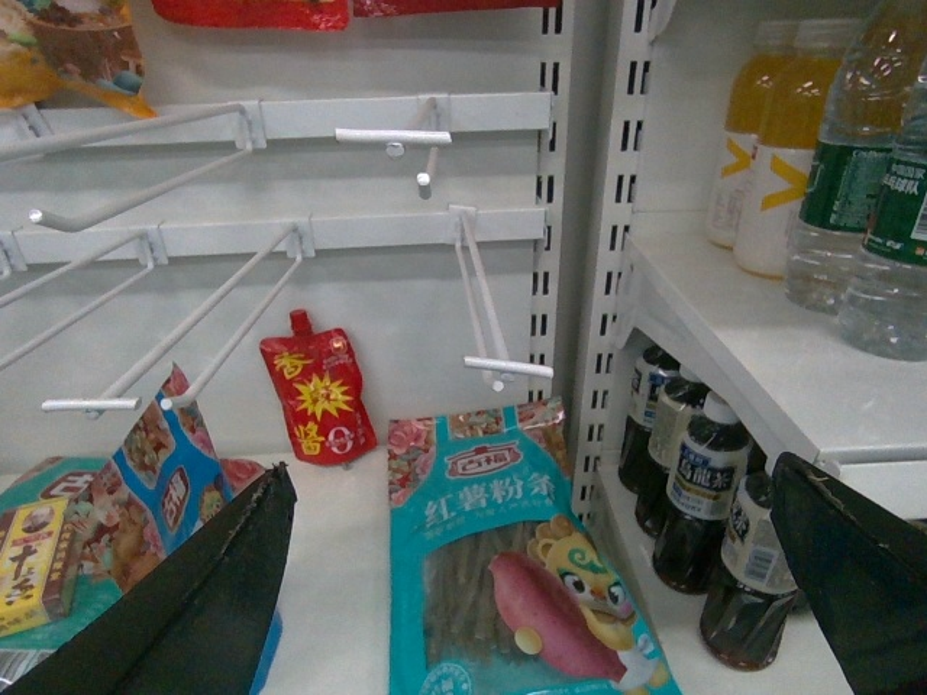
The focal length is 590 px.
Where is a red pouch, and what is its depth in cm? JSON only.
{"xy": [320, 396], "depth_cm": 61.8}
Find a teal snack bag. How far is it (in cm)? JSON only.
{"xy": [507, 566], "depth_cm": 46.5}
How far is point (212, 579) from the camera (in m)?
0.072
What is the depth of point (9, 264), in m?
0.497
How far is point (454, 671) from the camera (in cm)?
40.9
